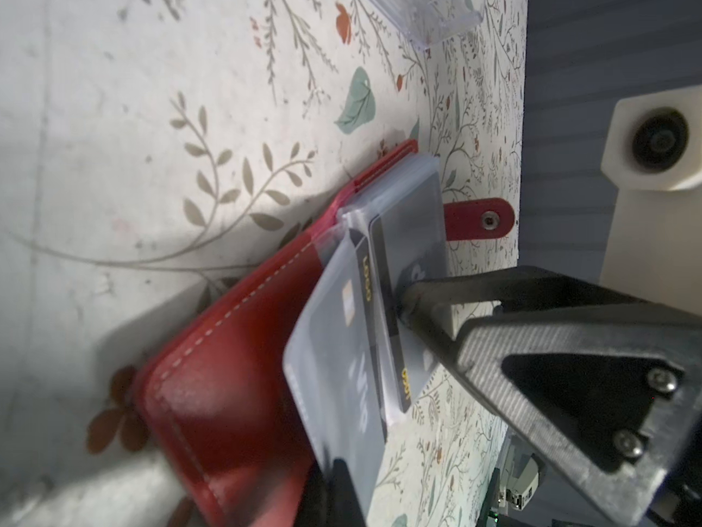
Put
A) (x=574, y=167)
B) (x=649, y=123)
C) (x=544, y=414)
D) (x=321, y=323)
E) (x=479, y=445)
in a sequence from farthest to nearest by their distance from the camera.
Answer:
1. (x=574, y=167)
2. (x=479, y=445)
3. (x=649, y=123)
4. (x=544, y=414)
5. (x=321, y=323)

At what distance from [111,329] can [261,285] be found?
0.034 meters

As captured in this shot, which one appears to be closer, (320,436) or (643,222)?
(320,436)

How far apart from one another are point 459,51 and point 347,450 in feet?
0.854

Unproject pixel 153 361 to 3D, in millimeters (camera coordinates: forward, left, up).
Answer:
(68, 39, -18)

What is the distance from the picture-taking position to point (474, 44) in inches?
11.99

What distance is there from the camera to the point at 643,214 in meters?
0.145

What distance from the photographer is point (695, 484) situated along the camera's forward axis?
0.365 ft

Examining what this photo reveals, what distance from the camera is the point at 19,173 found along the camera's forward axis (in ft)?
0.169

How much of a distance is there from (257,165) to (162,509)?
0.255 ft

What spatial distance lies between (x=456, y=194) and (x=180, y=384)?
0.800 ft

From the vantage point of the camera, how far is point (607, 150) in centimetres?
14.6

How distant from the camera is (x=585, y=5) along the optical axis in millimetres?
615

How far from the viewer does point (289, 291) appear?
0.320ft

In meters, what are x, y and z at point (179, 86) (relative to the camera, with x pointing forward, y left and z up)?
(0.074, 0.036, 0.034)

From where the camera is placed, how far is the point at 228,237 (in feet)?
0.287

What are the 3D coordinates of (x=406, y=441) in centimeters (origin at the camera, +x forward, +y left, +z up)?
(20.5, -3.0, -9.3)

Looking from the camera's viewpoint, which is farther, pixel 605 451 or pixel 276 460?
pixel 605 451

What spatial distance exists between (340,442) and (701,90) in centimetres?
14.5

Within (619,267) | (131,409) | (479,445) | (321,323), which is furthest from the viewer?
(479,445)

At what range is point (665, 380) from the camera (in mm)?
109

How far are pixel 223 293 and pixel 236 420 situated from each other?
0.028m

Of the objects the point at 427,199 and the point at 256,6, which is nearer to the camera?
the point at 256,6
